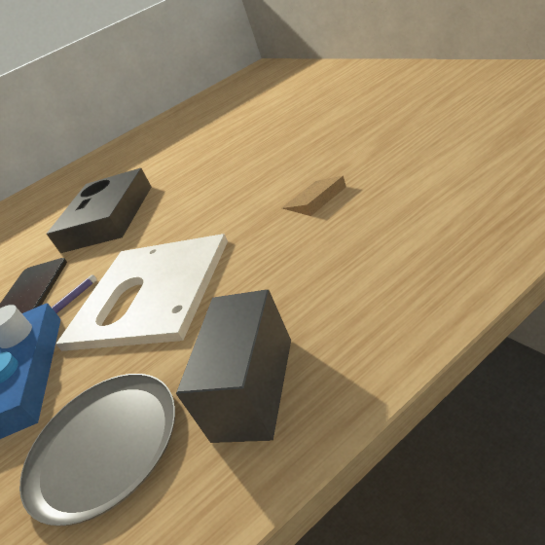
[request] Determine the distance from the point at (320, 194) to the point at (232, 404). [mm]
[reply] 324
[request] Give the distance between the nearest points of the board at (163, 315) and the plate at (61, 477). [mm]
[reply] 47
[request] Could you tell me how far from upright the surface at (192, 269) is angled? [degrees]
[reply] 90
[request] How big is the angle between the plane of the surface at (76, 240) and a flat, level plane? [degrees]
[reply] 90
